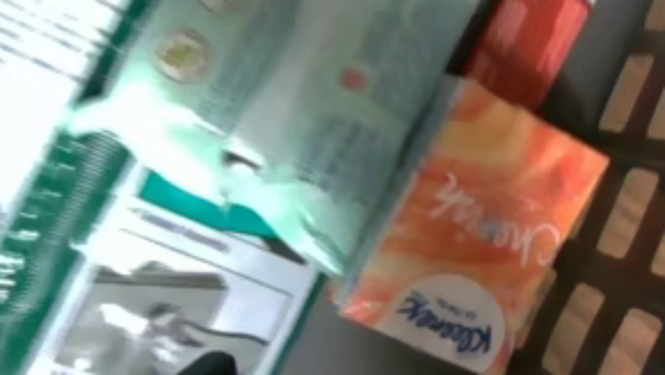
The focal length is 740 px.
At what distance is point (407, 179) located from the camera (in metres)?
0.20

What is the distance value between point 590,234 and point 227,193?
3.98 inches

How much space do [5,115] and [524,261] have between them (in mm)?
141

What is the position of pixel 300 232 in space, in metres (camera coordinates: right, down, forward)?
(-0.008, 0.012, 0.203)

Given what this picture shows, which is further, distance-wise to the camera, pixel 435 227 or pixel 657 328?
pixel 435 227

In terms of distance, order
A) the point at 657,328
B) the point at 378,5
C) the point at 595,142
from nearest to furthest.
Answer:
the point at 657,328
the point at 378,5
the point at 595,142

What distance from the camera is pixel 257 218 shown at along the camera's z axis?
21.3 centimetres

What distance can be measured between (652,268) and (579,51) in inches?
3.20

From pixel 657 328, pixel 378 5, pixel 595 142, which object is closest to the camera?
pixel 657 328

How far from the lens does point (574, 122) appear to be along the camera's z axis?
0.23 m

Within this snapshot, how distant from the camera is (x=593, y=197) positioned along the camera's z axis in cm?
21.0

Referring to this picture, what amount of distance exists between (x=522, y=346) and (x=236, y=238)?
0.09 m

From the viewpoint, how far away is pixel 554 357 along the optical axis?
200 mm

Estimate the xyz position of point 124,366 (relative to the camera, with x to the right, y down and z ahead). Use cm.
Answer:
(-5.4, 4.8, 21.4)

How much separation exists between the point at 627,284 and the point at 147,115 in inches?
5.02

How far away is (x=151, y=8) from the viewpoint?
0.658ft

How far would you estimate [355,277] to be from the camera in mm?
200

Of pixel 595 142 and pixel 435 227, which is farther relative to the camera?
pixel 595 142

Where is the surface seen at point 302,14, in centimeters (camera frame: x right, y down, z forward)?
(-0.7, -4.4, 19.0)

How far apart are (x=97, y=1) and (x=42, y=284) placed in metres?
0.07

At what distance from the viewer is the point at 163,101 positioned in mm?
184

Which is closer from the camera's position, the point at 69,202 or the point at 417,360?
the point at 69,202

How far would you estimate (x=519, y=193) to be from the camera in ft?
0.66
